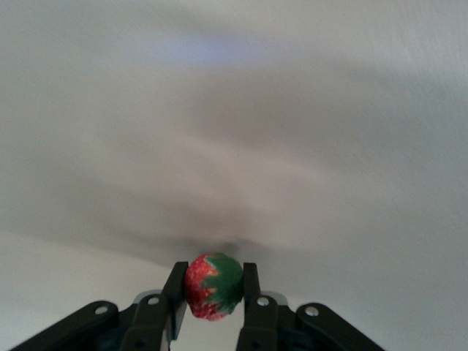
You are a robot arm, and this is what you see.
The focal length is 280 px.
Ignore everything else; how wide is the small red strawberry?
27 mm
Report the depth value at the small red strawberry.
128 mm
